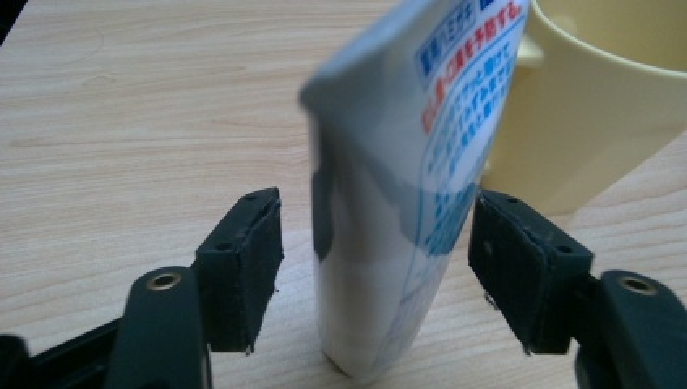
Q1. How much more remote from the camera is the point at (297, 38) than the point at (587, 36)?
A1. Approximately 114mm

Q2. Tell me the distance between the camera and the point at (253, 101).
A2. Approximately 250mm

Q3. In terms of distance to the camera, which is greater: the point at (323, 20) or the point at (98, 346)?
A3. The point at (323, 20)

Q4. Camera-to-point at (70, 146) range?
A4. Approximately 214mm

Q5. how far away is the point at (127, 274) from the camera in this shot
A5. Approximately 169mm

